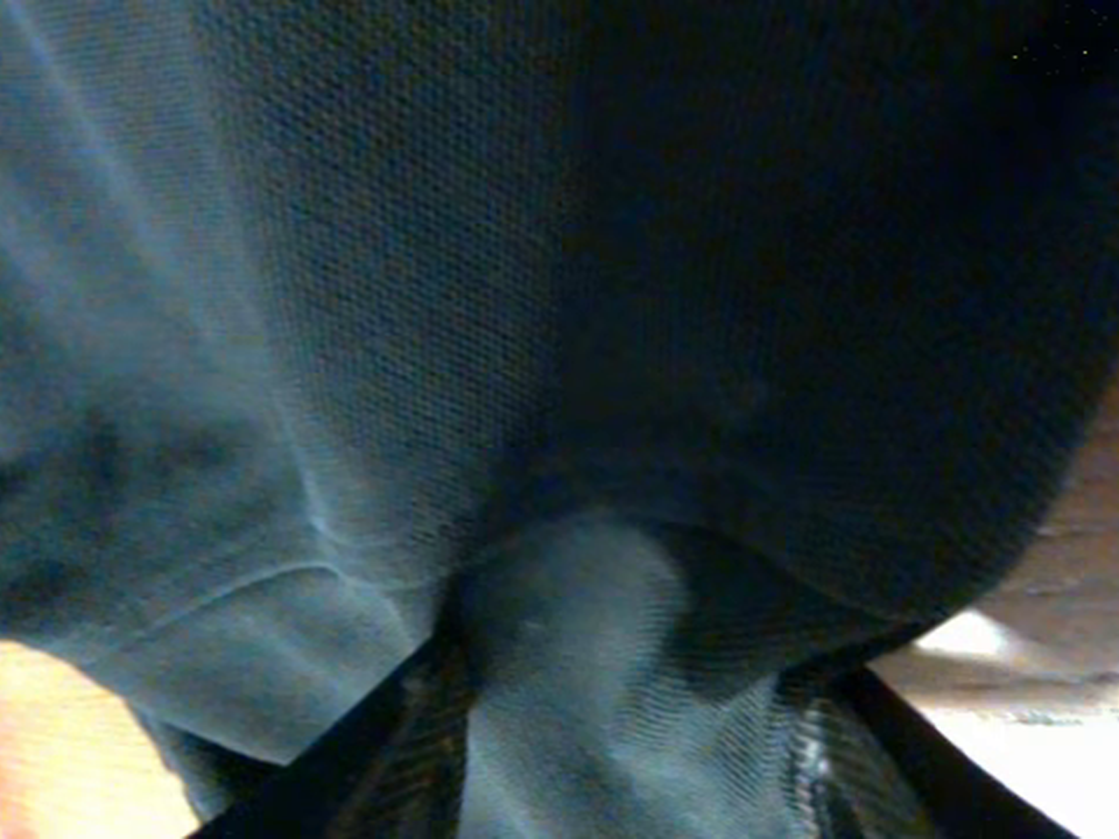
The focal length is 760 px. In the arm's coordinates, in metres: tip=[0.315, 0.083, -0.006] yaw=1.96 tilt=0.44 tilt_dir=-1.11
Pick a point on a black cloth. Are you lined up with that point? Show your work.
Black cloth: at (567, 322)
Going straight down, the gripper lands at: (633, 685)
Gap right in the picture ≈ -0.006 m
Gap up in the picture ≈ 0.048 m
Picture right, in the arm's axes = (cos(yaw), sin(yaw)) = (cos(1.96), sin(1.96)) = (-0.379, 0.925)
Picture up, in the arm's axes = (-sin(yaw), cos(yaw)) = (-0.925, -0.379)
Move = gap right × picture right + gap up × picture up = -0.006 × (-0.379, 0.925) + 0.048 × (-0.925, -0.379) = (-0.042, -0.024) m
Goal = tip + move = (0.315, 0.083) + (-0.042, -0.024) = (0.273, 0.059) m
Length of the move = √((-0.042)² + (-0.024)²) = 0.048 m
Lined up (within 0.02 m)? 0.048 ≥ 0.02, so no
